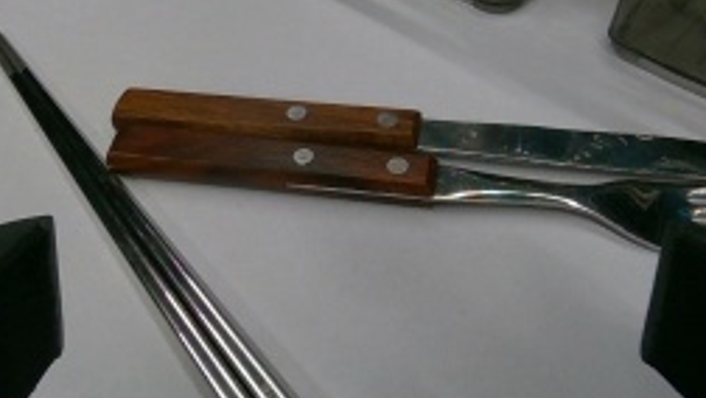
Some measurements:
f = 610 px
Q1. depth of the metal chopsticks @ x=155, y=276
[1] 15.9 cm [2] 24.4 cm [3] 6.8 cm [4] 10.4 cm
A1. 1

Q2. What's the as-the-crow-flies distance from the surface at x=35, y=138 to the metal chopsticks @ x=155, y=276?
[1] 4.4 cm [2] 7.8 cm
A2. 2

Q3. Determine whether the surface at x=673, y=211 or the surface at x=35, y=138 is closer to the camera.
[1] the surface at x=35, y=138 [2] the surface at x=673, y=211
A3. 2

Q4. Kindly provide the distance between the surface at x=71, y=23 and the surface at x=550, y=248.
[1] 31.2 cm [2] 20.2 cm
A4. 2

